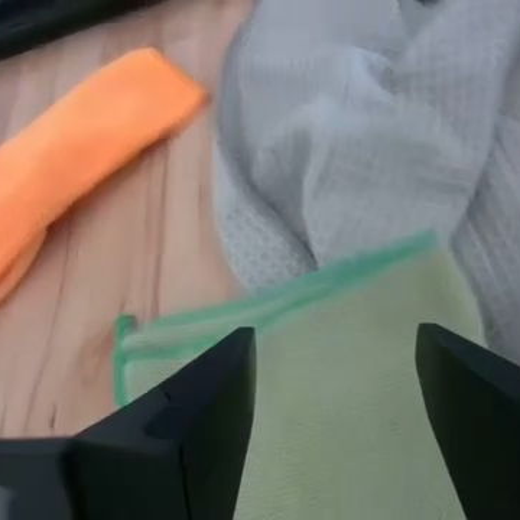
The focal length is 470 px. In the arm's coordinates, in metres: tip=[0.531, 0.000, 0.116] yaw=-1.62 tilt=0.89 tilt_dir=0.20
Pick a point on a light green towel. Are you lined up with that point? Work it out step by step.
Light green towel: pixel (345, 461)
Where the gripper would land, going straight down: (390, 427)
Gap right in the image ≈ -0.021 m
Gap up in the image ≈ -0.013 m
Image right, in the arm's axes = (cos(yaw), sin(yaw)) = (cos(-1.62), sin(-1.62)) = (-0.049, -0.999)
Image up, in the arm's axes = (-sin(yaw), cos(yaw)) = (0.999, -0.049)
Move = gap right × image right + gap up × image up = -0.021 × (-0.049, -0.999) + (-0.013) × (0.999, -0.049) = (-0.012, 0.022) m
Target = tip + move = (0.531, 0.000) + (-0.012, 0.022) = (0.519, 0.022) m
Length of the move = √((-0.012)² + 0.022²) = 0.025 m
Lined up (within 0.02 m)? 0.025 ≥ 0.02, so no
